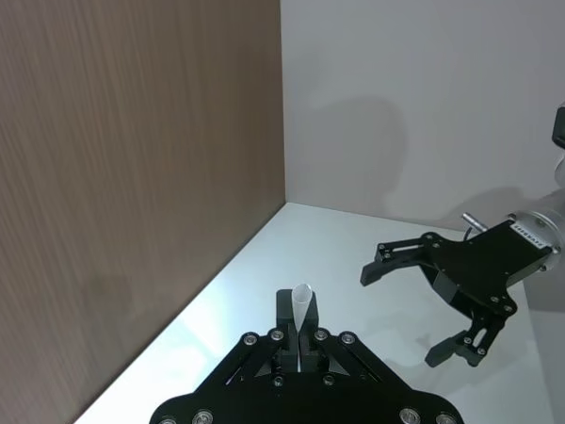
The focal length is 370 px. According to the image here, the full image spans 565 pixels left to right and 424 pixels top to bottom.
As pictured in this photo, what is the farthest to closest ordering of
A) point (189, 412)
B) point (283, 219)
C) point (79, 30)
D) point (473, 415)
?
point (283, 219) → point (473, 415) → point (79, 30) → point (189, 412)

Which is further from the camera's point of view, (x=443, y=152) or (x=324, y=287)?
(x=443, y=152)

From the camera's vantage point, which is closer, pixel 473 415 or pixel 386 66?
pixel 473 415

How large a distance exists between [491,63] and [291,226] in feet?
1.540

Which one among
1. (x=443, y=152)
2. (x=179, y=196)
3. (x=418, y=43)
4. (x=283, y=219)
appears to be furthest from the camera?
(x=283, y=219)

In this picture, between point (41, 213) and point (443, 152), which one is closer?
point (41, 213)

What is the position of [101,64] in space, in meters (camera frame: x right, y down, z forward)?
(-0.178, -0.145, 0.363)

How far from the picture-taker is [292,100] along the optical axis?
764 mm

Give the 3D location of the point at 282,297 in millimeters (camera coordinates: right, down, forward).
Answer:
(0, 39, 168)

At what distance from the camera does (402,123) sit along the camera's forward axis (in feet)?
2.292

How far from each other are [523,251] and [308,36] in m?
0.543

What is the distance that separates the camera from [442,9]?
0.577 m

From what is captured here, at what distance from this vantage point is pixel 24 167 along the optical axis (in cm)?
31.7

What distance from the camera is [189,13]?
1.522ft

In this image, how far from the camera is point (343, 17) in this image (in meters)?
0.640

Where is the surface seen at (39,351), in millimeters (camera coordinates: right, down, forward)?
(-243, 140, 363)

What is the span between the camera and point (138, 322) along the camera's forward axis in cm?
49.5

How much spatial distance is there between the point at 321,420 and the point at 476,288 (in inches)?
8.41

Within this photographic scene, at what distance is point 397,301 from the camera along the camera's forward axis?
0.601m

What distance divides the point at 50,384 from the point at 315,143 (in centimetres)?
61.4

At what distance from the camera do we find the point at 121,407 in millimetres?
429

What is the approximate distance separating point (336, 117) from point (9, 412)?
662mm

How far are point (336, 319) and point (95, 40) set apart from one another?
1.531 feet
